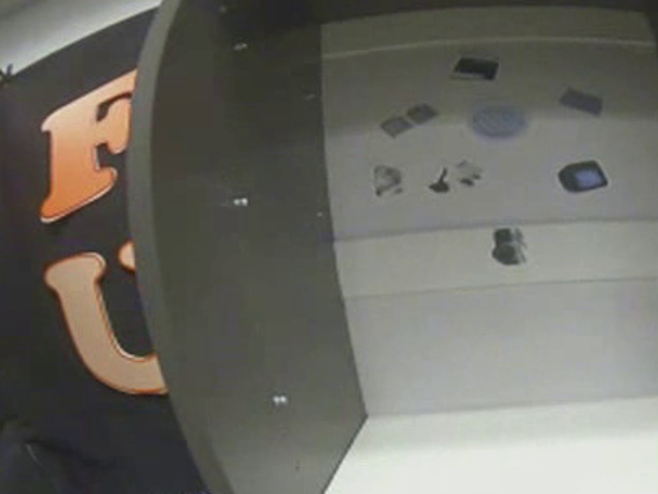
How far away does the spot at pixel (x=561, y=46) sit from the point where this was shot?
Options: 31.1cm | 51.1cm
51.1cm

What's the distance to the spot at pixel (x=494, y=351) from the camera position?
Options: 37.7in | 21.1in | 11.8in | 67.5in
21.1in

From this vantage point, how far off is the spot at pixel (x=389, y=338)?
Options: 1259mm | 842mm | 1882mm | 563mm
563mm

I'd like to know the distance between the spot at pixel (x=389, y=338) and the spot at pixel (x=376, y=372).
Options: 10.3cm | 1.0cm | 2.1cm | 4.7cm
4.7cm

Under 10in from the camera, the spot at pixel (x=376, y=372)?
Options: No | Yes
No

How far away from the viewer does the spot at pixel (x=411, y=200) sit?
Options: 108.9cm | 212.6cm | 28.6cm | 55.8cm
55.8cm

